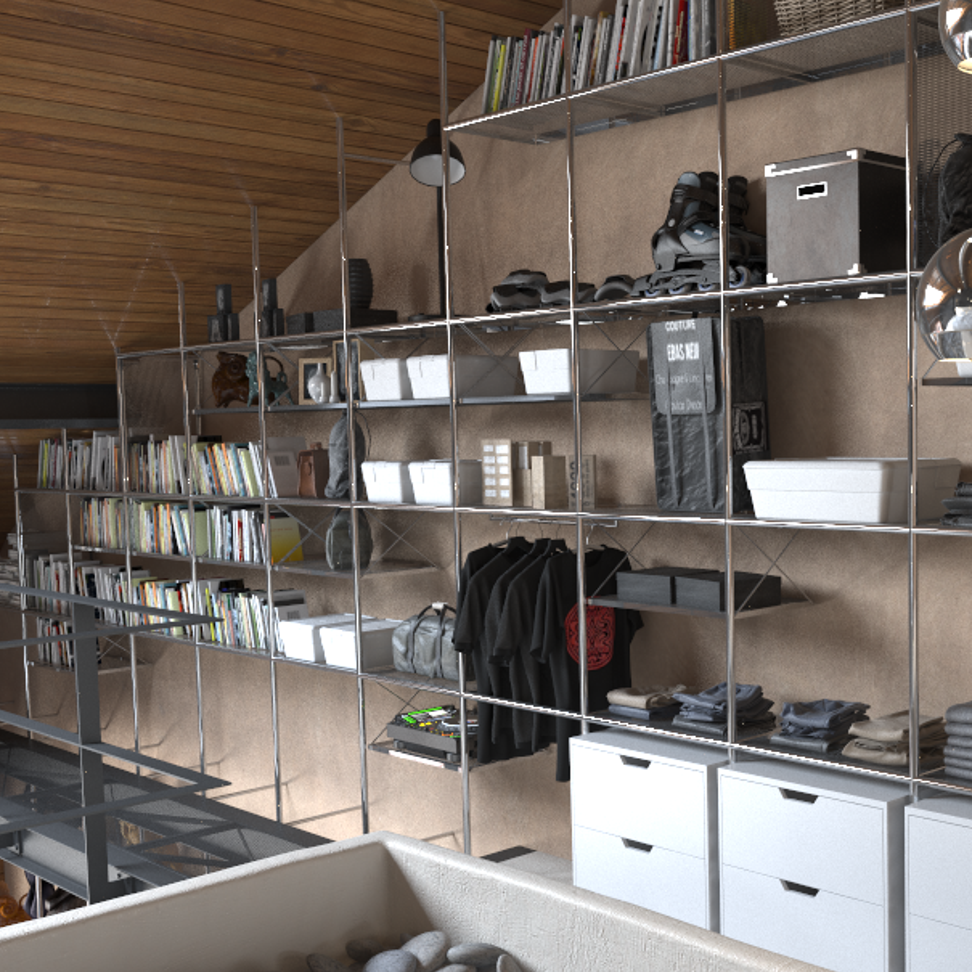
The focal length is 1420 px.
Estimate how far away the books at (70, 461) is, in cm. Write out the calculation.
Opposite edges: (72, 439), (72, 489)
Physical size ≈ 23.0 cm
Apparent size = 489 - 439 = 50 px
Depth = focal length * physical size / apparent size = 1420 * 23.0 / 50 = 653.2 cm
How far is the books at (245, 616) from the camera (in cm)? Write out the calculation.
Opposite edges: (242, 590), (242, 648)
Physical size ≈ 22.5 cm
Apparent size = 648 - 590 = 58 px
Depth = focal length * physical size / apparent size = 1420 * 22.5 / 58 = 550.9 cm
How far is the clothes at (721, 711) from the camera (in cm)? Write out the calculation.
Opposite edges: (679, 713), (771, 707)
Physical size ≈ 25.3 cm
Apparent size = sqrt((771 - 679)^2 + (713 - 707)^2) = 92 px
Depth = focal length * physical size / apparent size = 1420 * 25.3 / 92 = 390.5 cm
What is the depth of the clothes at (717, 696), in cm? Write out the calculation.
Opposite edges: (681, 696), (763, 697)
Physical size ≈ 22.6 cm
Apparent size = sqrt((763 - 681)^2 + (697 - 696)^2) = 82 px
Depth = focal length * physical size / apparent size = 1420 * 22.6 / 82 = 391.4 cm
